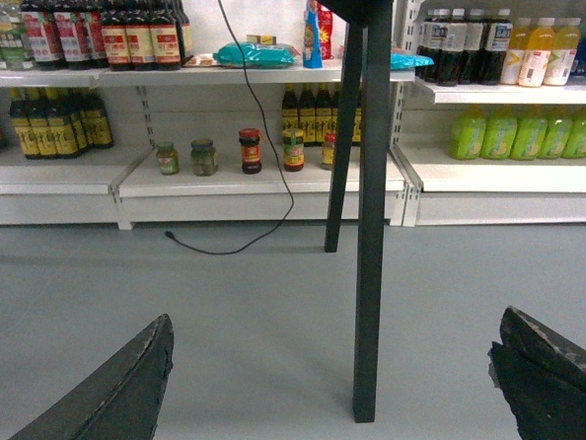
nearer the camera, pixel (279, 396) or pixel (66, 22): pixel (279, 396)
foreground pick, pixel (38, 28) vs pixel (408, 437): pixel (408, 437)
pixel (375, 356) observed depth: 67.9 cm
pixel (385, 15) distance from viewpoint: 51.2 cm
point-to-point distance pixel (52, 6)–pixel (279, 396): 123.9 cm
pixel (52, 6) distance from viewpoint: 116.1 cm
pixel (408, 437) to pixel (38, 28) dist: 140.7 cm
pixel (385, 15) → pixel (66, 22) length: 105.6 cm
